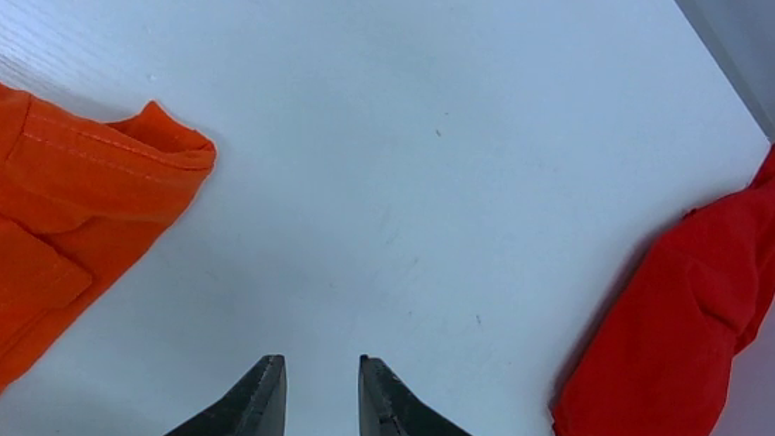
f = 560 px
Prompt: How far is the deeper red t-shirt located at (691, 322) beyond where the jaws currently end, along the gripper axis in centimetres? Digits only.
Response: 14.4

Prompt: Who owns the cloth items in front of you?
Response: I can't tell from the photo.

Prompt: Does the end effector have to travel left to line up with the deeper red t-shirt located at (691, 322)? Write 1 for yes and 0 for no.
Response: 0

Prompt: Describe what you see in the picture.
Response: An orange piece of fabric with stitched seams lies at the left and a red piece of fabric lies at the right on a pale surface, with two dark gripper fingers at the bottom edge.

